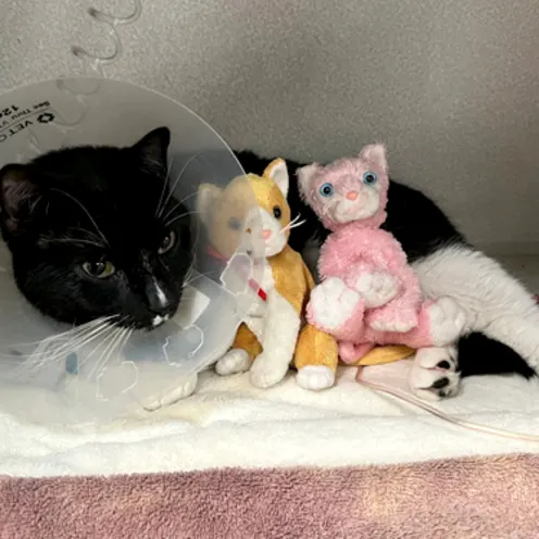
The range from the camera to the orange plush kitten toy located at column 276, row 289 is 83 centimetres.
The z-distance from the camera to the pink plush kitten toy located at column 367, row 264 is 83 centimetres.
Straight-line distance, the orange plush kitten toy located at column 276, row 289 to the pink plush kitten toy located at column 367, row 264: 7 centimetres.
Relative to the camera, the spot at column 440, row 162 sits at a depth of 102 centimetres.
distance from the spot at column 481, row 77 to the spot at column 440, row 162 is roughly 9 centimetres
